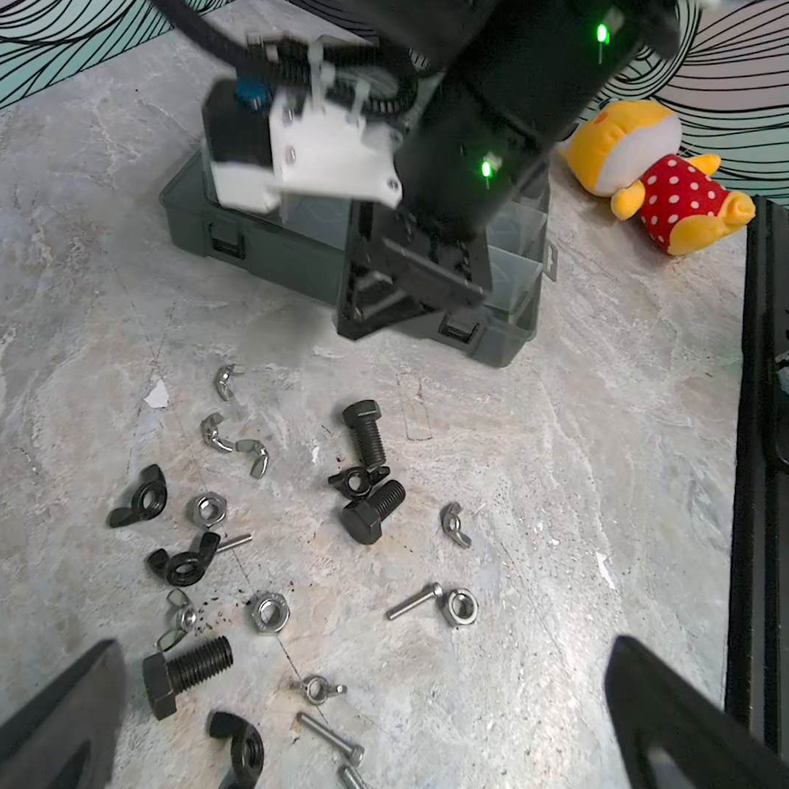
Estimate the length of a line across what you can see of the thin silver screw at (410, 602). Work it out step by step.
Actual size ~ 3.6 cm
Edges: (385, 615), (441, 587)
Size in the image = sqrt((441 - 385)**2 + (615 - 587)**2) = 63 px
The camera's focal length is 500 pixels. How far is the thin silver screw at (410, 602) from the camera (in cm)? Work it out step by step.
Distance from the camera = focal length * actual size / size in the image = 500 * 3.6 / 63 = 28.6 cm
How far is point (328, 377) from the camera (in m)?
0.371
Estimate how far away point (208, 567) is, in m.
0.285
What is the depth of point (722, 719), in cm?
7.2
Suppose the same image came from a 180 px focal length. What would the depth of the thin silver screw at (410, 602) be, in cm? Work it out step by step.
Distance from the camera = focal length * actual size / size in the image = 180 * 3.6 / 63 = 10.3 cm
